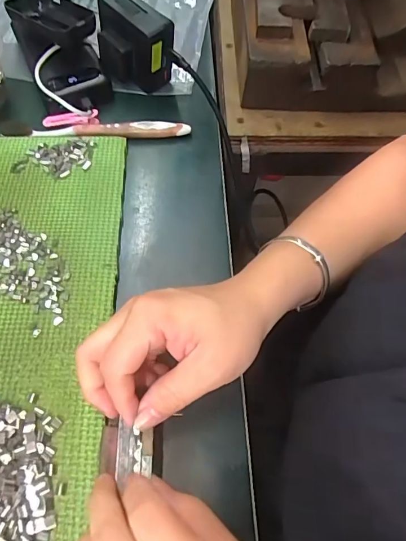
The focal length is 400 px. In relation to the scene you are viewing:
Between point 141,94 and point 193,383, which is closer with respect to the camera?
point 193,383

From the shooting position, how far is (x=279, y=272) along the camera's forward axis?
265mm

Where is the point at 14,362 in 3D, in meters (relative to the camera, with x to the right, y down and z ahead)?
(-0.132, 0.064, 0.276)

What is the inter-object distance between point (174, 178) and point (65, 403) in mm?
214

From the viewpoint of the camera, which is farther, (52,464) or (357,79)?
(357,79)

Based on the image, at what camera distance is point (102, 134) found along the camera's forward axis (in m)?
0.381

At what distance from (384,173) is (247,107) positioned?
187 millimetres

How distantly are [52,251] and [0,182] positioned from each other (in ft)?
0.316

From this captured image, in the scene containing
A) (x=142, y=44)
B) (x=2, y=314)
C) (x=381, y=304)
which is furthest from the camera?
(x=142, y=44)

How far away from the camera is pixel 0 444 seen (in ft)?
0.792

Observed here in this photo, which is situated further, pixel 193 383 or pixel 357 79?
pixel 357 79

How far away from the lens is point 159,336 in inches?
8.82

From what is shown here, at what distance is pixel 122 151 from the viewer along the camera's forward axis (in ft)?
1.220

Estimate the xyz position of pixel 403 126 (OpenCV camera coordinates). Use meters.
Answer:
(0.208, -0.151, 0.423)

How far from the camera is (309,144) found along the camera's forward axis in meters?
0.424

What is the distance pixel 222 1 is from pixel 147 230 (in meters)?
0.390

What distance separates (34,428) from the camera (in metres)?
0.253

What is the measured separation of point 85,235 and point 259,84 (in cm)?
23.7

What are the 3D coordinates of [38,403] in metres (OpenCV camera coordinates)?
(-0.110, 0.088, 0.264)

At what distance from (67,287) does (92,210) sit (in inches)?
2.99

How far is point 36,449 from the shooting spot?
0.809 ft

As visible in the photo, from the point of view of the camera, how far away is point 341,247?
28.4 centimetres

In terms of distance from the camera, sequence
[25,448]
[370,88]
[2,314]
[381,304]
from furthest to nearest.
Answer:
1. [370,88]
2. [2,314]
3. [25,448]
4. [381,304]
